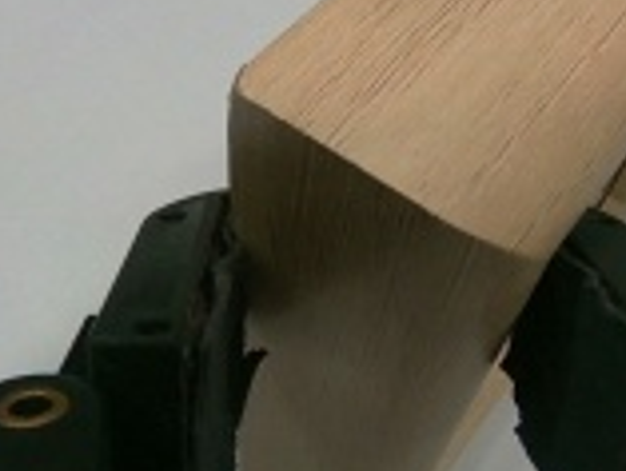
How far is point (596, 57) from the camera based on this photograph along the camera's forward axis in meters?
0.079

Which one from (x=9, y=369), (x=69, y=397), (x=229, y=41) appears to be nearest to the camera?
(x=69, y=397)

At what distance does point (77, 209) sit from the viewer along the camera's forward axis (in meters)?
0.217

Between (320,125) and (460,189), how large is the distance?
0.013 m

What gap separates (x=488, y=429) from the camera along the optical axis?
0.187 m

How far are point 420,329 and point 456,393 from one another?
14mm

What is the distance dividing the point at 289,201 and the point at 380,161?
1.4 cm

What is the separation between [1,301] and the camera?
0.660ft

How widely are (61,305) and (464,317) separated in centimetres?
14.1

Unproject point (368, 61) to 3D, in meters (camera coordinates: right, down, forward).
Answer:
(0.005, -0.015, 0.077)

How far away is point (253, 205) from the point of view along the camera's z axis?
0.290ft

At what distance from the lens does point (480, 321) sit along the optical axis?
8.1 centimetres

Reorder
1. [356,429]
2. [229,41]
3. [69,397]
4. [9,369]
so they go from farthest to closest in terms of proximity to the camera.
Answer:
[229,41]
[9,369]
[356,429]
[69,397]

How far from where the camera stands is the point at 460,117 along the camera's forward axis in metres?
0.074

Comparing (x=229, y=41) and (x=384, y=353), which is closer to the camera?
(x=384, y=353)

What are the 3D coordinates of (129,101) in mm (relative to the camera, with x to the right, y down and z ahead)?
(-51, -37, 238)

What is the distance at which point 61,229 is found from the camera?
0.700 feet

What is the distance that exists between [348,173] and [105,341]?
0.025 m

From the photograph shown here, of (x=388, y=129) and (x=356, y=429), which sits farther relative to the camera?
(x=356, y=429)

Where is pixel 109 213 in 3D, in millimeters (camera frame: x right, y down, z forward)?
(-51, -5, 216)

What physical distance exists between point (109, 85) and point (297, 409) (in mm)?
153

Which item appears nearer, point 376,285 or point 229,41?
point 376,285

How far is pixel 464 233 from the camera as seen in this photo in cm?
7.0
